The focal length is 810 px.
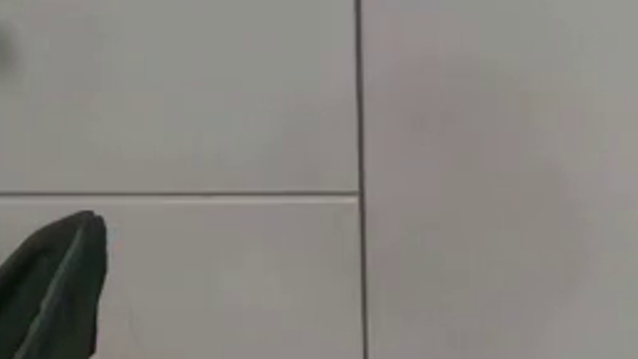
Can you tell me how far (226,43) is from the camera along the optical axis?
1.108ft

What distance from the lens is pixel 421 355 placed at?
43.8 centimetres

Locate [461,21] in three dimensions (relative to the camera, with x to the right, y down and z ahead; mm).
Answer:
(57, -63, 330)

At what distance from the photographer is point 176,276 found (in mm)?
407

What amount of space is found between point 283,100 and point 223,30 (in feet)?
0.126

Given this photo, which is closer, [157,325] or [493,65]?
[493,65]

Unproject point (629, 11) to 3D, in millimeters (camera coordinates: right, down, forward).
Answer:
(124, -67, 324)

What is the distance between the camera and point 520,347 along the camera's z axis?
0.432m

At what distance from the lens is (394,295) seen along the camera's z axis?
0.413 m

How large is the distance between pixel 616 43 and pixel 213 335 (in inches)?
9.74

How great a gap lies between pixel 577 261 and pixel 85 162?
0.240m

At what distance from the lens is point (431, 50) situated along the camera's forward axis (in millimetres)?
337

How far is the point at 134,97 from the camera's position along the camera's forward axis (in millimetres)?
353

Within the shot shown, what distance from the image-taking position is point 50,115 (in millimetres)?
358

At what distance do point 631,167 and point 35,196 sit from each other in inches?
10.85

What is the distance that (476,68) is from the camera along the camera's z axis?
341 mm

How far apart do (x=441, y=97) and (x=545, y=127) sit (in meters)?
0.049

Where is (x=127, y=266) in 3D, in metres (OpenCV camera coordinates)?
(-0.095, 0.044, 0.404)

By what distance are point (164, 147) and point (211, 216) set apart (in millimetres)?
42
